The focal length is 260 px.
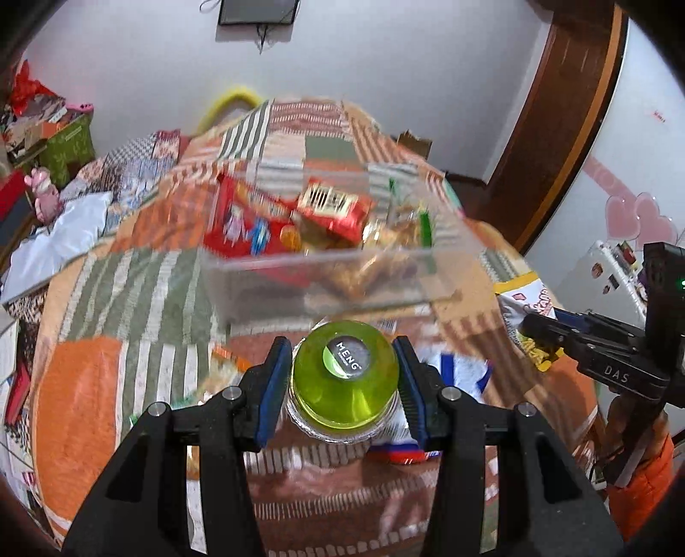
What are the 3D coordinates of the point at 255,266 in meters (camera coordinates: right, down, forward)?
(-0.060, -0.007, 0.172)

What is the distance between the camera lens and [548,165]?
4.508ft

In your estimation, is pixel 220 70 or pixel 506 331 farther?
pixel 220 70

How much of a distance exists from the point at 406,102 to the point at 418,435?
188.3cm

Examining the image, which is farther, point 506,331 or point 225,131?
point 225,131

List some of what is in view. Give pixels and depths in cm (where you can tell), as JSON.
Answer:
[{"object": "clear plastic box", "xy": [266, 282]}, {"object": "green jelly cup", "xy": [345, 385], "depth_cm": 8.9}]

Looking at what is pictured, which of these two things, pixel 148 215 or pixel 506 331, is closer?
pixel 506 331

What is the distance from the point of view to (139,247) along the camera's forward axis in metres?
0.244

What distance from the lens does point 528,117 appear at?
1455 millimetres

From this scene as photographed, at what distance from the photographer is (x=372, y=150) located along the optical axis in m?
0.543

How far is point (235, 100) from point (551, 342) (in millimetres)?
1642

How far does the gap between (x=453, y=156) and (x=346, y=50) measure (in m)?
1.233

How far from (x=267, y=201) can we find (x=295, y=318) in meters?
0.111

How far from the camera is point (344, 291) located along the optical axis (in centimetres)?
22.5

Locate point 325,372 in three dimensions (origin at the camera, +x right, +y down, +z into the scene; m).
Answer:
(-0.006, 0.035, 0.091)

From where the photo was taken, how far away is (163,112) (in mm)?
1031

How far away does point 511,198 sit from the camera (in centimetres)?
181.0

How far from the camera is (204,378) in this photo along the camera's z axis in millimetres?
178
